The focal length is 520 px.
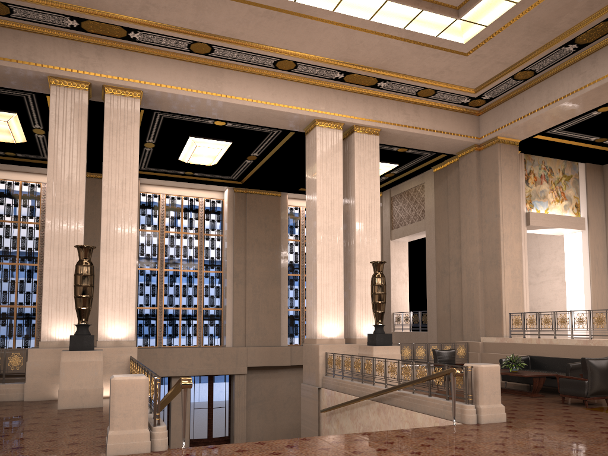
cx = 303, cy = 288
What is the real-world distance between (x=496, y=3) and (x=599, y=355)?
23.3 feet

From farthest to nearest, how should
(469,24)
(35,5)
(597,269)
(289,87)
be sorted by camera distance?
1. (597,269)
2. (289,87)
3. (469,24)
4. (35,5)

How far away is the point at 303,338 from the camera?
1994cm

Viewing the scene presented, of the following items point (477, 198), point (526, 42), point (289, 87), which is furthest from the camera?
point (477, 198)

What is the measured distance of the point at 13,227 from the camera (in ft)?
54.3

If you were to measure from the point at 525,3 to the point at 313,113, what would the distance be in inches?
192

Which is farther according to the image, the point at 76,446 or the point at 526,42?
the point at 526,42

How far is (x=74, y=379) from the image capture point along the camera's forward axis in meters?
8.76

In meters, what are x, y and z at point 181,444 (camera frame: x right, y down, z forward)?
(-4.04, 5.15, 17.24)

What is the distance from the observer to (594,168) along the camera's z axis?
1604 cm

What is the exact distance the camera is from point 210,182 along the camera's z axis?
59.6 feet

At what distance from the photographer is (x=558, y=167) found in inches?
613

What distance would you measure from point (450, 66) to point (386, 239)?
772 centimetres

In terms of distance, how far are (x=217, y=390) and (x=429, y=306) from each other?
305 inches

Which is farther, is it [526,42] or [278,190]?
[278,190]

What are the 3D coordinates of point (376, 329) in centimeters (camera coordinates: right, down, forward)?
(158, 89, 1133)

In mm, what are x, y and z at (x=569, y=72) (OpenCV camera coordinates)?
(5868, -4766, 11579)

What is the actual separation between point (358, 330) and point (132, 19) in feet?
26.7

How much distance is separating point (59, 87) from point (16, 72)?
789 mm

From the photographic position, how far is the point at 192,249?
61.1 feet

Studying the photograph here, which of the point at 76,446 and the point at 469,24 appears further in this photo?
the point at 469,24

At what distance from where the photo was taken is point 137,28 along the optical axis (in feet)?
33.8

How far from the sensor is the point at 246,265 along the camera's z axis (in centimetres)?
1865
